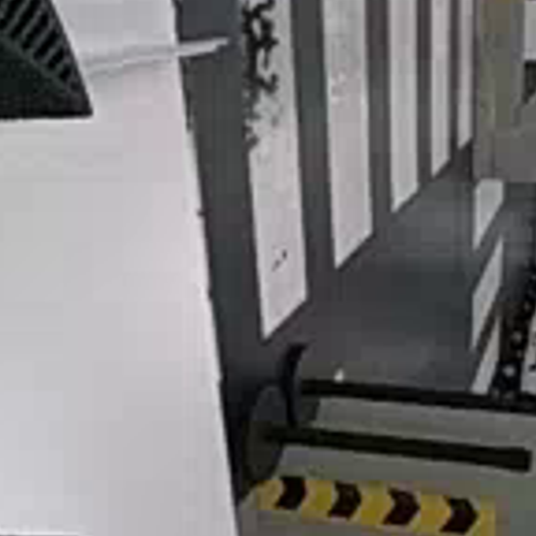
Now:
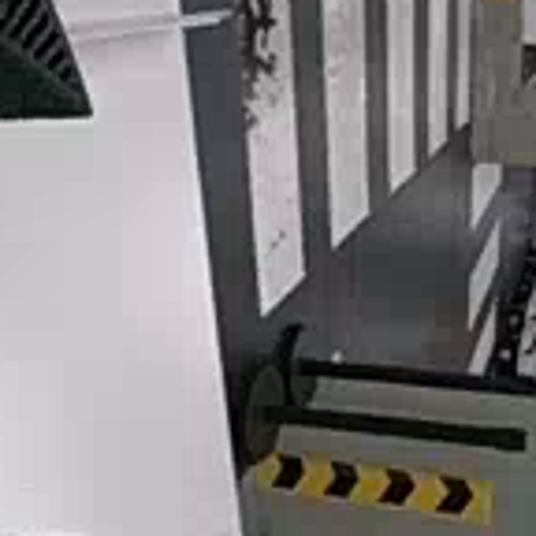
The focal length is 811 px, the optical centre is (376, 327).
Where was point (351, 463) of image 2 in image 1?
[354, 484]
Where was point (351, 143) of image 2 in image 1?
[354, 161]
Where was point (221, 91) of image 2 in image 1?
[221, 116]
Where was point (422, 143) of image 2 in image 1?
[424, 160]
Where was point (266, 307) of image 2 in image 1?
[268, 327]
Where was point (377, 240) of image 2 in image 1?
[380, 259]
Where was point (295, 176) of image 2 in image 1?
[298, 196]
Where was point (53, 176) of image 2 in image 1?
[44, 212]
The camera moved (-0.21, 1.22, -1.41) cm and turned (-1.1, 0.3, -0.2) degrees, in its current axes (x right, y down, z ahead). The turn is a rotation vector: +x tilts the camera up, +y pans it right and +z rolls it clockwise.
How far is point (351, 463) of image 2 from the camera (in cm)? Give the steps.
In image 1: (354, 484)
Lens distortion: small
Corrected for the turn = (354, 484) rotated by (1.1, -0.3, 0.2) degrees = (349, 468)
Shift in y = 468 − 463 = 5 px, too small to triangulate
Estimated depth ≈ 277.4 cm
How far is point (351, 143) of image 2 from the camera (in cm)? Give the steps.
In image 1: (354, 161)
Lens distortion: small
Corrected for the turn = (354, 161) rotated by (1.1, -0.3, 0.2) degrees = (350, 145)
Shift in y = 145 − 143 = 2 px, too small to triangulate
Estimated depth ≈ 343.5 cm
